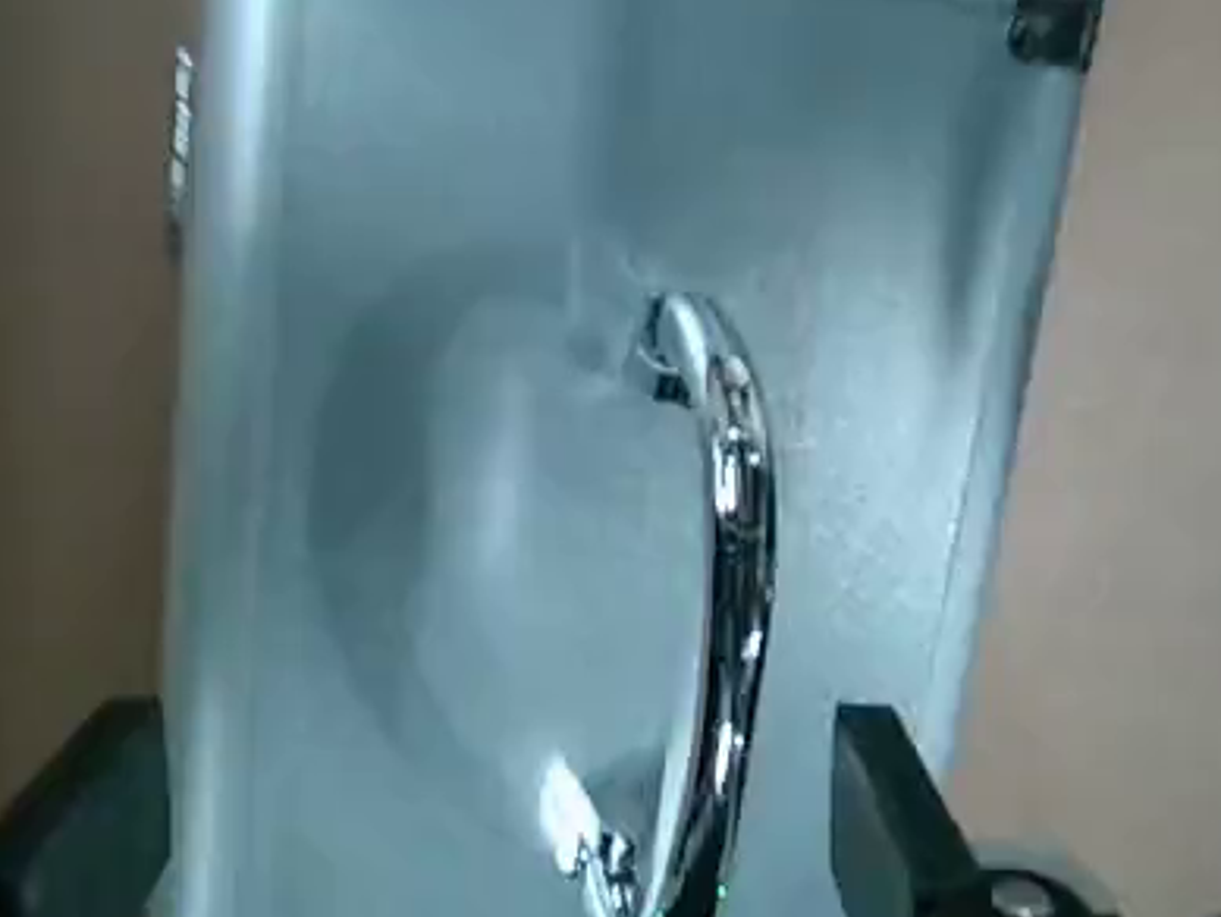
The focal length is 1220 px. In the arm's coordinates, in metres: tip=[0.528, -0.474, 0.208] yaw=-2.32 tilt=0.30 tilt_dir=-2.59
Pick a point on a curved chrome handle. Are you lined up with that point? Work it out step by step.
Curved chrome handle: at (651, 906)
Where the gripper would land: (433, 564)
Gap right in the picture ~ 0.025 m
Gap up in the picture ~ -0.041 m
Picture right, in the arm's axes = (cos(yaw), sin(yaw)) = (cos(-2.32), sin(-2.32)) = (-0.681, -0.732)
Picture up, in the arm's axes = (-sin(yaw), cos(yaw)) = (0.732, -0.681)
Move = gap right * picture right + gap up * picture up = 0.025 * (-0.681, -0.732) + (-0.041) * (0.732, -0.681) = (-0.047, 0.010) m
New position = tip + move = (0.528, -0.474) + (-0.047, 0.010) = (0.481, -0.464) m
Distance to move = sqrt((-0.047)**2 + 0.010**2) = 0.048 m
Lined up (within 0.02 m)? 0.048 >= 0.02, so no
